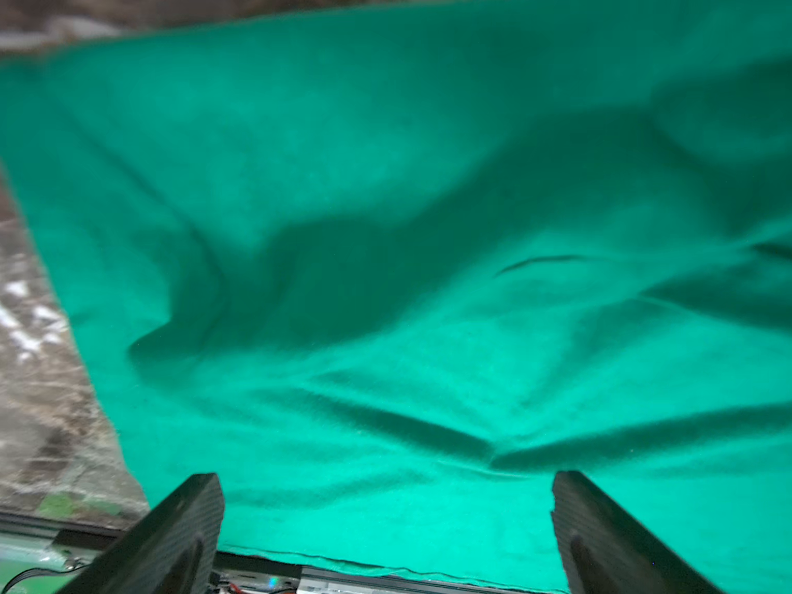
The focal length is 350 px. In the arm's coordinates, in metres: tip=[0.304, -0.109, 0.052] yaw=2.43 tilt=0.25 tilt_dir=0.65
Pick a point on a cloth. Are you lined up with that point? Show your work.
Cloth: at (638, 249)
Where the gripper would land: (390, 367)
Offset right in the image ≈ 0.061 m
Offset up in the image ≈ 0.052 m
Image right, in the arm's axes = (cos(yaw), sin(yaw)) = (cos(2.43), sin(2.43)) = (-0.757, 0.653)
Image up, in the arm's axes = (-sin(yaw), cos(yaw)) = (-0.653, -0.757)
Move = offset right × image right + offset up × image up = 0.061 × (-0.757, 0.653) + 0.052 × (-0.653, -0.757) = (-0.080, 0.000) m
Goal = tip + move = (0.304, -0.109) + (-0.080, 0.000) = (0.224, -0.109) m
Length of the move = √((-0.080)² + 0.000²) = 0.080 m
Lined up (within 0.02 m)? 0.080 ≥ 0.02, so no
